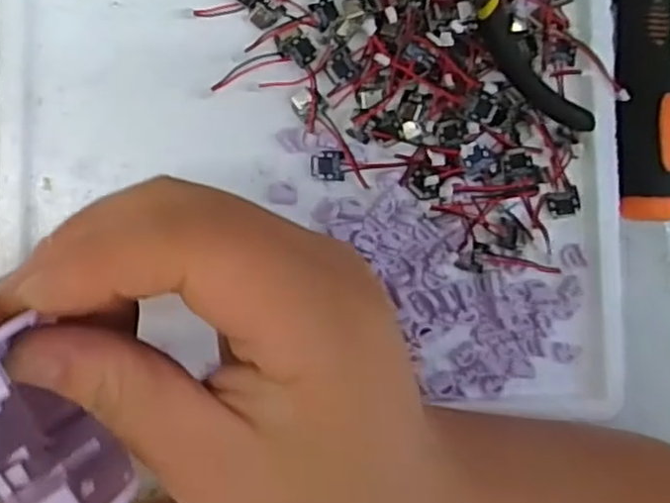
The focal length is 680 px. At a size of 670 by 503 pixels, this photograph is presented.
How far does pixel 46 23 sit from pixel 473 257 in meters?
0.20

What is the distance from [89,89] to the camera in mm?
253

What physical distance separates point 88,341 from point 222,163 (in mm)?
134

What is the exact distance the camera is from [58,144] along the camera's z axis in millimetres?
250

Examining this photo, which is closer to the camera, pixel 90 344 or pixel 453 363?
pixel 90 344

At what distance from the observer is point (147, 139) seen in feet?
0.85

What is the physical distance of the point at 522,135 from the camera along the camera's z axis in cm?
30.6

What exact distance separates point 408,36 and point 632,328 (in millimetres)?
178

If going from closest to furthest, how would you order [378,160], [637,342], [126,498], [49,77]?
[126,498] < [49,77] < [378,160] < [637,342]

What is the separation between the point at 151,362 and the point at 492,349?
0.19 metres

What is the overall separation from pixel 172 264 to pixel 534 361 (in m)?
0.22

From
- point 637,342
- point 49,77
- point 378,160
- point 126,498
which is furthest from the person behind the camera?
point 637,342

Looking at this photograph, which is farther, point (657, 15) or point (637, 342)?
point (637, 342)

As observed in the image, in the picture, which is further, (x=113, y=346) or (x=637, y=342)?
(x=637, y=342)

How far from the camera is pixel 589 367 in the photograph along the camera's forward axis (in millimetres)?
320

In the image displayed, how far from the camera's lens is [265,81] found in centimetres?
27.0

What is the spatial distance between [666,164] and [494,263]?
79mm

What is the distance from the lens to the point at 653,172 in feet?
1.02

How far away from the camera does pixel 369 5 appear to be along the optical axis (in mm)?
277

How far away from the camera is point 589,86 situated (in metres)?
0.31

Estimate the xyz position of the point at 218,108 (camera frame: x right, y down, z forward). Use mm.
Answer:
(-48, -58, 266)

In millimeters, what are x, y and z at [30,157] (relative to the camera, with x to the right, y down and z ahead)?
(-121, -37, 247)

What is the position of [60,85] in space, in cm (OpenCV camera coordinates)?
(-11.0, -6.6, 25.0)
